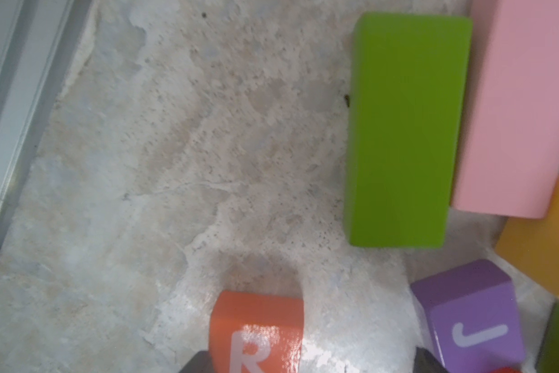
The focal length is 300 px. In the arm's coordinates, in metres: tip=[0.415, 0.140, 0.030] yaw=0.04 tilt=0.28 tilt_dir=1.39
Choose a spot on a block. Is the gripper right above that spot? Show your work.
Block: pixel (537, 12)
Going straight down, the gripper lands at: (315, 321)
Offset right in the picture: about 0.058 m
Offset up in the picture: about 0.093 m
Picture right, in the arm's axes = (cos(yaw), sin(yaw)) = (cos(0.04), sin(0.04)) = (0.999, 0.040)
Picture up, in the arm's axes = (-sin(yaw), cos(yaw)) = (-0.040, 0.999)
Move = offset right * picture right + offset up * picture up = 0.058 * (0.999, 0.040) + 0.093 * (-0.040, 0.999) = (0.054, 0.095) m
New position = tip + move = (0.415, 0.140) + (0.054, 0.095) = (0.469, 0.235) m
Length of the move = sqrt(0.054^2 + 0.095^2) = 0.109 m
Lined up (within 0.02 m)? 0.109 >= 0.02, so no
